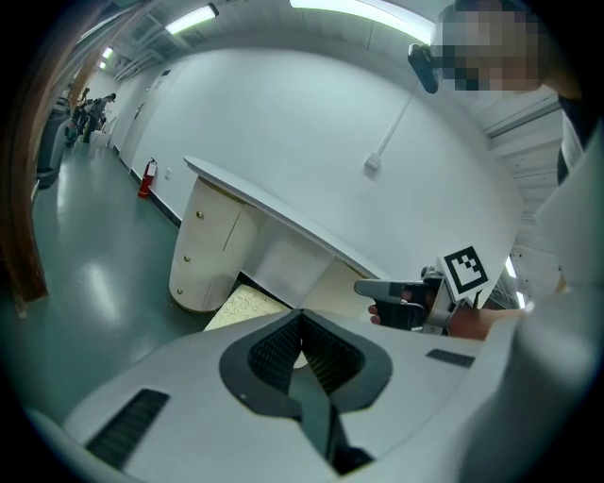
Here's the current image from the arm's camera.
Tell me the distance from the viewpoint to pixel [228, 249]. Tell me briefly. About 591 millimetres from the camera.
Which object, the cushion near [240, 307] or pixel [252, 150], has more distance to the camera? Tell me briefly. Looks like pixel [252, 150].
Which one's nearer, pixel [410, 176] or pixel [239, 153]? Tell me briefly. Pixel [410, 176], by the look of it.
Estimate the camera's range to pixel [313, 136]. Answer in a sentence. Its depth is about 907 millimetres.
Camera distance of pixel [368, 282]? Answer in a sentence. That's 212 millimetres.
